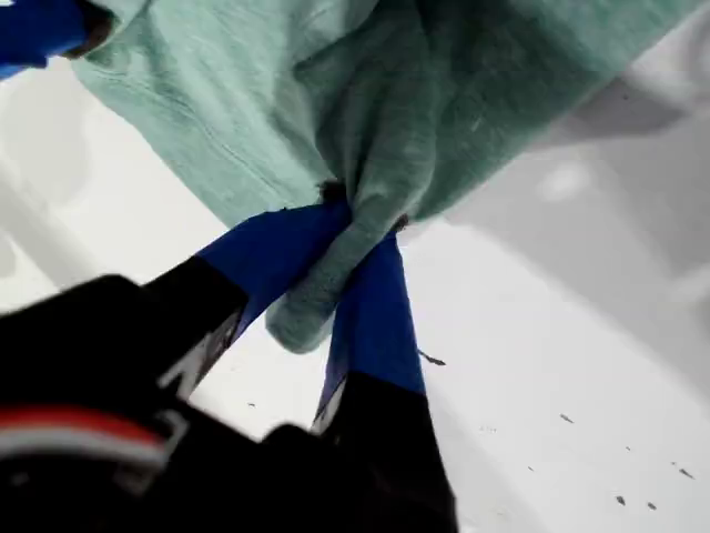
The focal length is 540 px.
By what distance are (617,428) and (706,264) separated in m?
0.07

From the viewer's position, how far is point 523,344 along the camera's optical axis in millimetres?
182

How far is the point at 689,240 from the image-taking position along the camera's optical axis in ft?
0.45

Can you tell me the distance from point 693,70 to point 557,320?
0.08 metres

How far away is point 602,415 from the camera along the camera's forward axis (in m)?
0.18

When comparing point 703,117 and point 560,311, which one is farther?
point 560,311

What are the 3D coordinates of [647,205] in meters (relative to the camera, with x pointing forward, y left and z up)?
(0.136, -0.073, 0.015)

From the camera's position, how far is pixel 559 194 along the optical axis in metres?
0.15

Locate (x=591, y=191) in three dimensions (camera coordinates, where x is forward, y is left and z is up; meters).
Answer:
(0.141, -0.062, 0.019)

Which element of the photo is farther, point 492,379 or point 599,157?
point 492,379

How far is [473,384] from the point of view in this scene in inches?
8.00

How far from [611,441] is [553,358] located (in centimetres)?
3.7

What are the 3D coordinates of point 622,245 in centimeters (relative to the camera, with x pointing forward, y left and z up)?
(14.6, -7.2, 0.6)

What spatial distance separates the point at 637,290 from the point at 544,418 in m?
0.06

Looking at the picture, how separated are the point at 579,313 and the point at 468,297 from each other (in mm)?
35

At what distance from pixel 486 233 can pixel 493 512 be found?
0.14 m

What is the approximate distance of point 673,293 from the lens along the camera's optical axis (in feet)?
0.48

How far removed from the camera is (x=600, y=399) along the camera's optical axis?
17.8 centimetres

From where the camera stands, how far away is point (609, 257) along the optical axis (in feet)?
0.49

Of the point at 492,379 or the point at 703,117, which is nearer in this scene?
the point at 703,117

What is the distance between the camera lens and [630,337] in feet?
0.53
